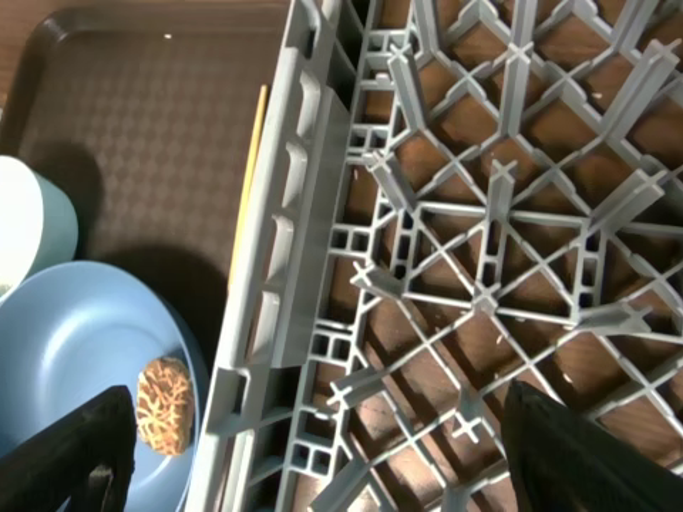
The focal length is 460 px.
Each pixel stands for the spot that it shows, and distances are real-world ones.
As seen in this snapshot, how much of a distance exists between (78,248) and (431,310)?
11.08 inches

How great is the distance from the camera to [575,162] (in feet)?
0.885

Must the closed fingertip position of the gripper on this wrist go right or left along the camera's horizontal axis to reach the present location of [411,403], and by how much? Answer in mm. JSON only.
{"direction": "right", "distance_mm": 47}

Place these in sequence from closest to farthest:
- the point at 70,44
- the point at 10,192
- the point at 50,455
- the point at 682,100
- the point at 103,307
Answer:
the point at 50,455, the point at 682,100, the point at 103,307, the point at 10,192, the point at 70,44

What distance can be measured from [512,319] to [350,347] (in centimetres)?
9.4

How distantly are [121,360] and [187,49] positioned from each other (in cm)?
24.8

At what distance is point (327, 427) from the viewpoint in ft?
0.252

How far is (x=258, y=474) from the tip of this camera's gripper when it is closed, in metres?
0.176

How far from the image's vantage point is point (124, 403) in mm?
87

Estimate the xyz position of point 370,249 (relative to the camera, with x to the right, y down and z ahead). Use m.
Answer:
(0.017, -0.004, 0.281)

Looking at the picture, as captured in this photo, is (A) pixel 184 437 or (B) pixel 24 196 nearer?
(A) pixel 184 437

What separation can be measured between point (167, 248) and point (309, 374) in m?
0.146

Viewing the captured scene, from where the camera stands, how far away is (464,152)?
0.896 ft

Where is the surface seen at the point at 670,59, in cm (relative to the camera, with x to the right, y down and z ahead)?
(12.9, -7.7, 18.6)

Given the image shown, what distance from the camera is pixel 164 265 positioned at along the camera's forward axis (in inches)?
13.26

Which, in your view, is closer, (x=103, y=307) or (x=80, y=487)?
(x=80, y=487)

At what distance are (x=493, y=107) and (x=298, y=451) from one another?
0.260 m

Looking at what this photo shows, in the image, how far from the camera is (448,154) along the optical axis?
0.273m

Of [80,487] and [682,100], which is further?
[682,100]

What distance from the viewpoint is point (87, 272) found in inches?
11.94

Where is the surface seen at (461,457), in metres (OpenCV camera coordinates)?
(0.068, 0.114, 0.265)

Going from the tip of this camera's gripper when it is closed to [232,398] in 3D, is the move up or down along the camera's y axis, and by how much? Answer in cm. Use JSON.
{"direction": "down", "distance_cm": 3.4}

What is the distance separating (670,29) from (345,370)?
269 mm

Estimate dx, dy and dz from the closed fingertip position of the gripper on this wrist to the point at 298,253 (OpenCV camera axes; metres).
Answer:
(-0.019, -0.036, 0.159)

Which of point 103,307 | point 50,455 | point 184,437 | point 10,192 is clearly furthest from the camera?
point 10,192

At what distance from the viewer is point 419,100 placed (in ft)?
0.824

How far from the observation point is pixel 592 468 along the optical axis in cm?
7.1
